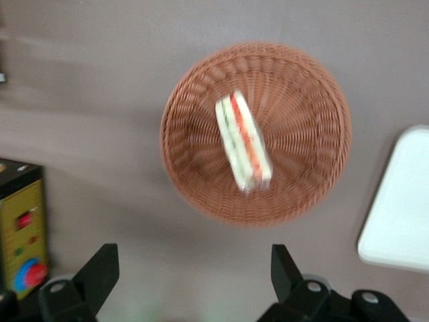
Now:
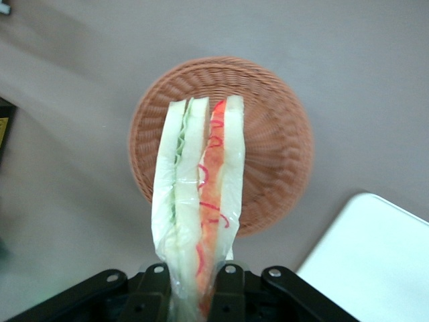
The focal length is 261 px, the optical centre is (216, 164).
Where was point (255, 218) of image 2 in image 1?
[309, 192]
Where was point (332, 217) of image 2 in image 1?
[382, 165]
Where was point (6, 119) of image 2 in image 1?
[38, 181]
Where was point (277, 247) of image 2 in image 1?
[336, 212]
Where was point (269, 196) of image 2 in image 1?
[315, 167]
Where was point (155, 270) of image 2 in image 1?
on the gripper
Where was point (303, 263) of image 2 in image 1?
[365, 219]
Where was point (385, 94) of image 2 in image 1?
[402, 24]
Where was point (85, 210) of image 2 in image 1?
[140, 240]
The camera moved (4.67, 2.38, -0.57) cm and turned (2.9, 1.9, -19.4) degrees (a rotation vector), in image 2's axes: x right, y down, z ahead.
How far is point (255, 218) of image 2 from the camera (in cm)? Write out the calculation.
In image 1: (309, 192)
Lens distortion: small
Without the rotation = (309, 192) rotated by (-2.9, -1.9, 19.4) degrees = (284, 233)
Shift in x = 284 - 255 = 29 px
Pixels from centre = 284 - 216 = 68 px
Depth = (focal length * move right - pixels from centre * move ahead) / shift = (261 * 4.67 - 68 * (-0.57)) / 29 = (1218.87 - (-38.76)) / 29 = 1257.63 / 29 = 43.4 cm
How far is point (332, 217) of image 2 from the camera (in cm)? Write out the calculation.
In image 1: (382, 165)
Lens distortion: small
Without the rotation = (382, 165) rotated by (-2.9, -1.9, 19.4) degrees = (360, 231)
Shift in x = 360 - 332 = 28 px
Pixels from centre = 360 - 216 = 144 px
Depth = (focal length * move right - pixels from centre * move ahead) / shift = (261 * 4.67 - 144 * (-0.57)) / 28 = (1218.87 - (-82.08)) / 28 = 1300.95 / 28 = 46.5 cm
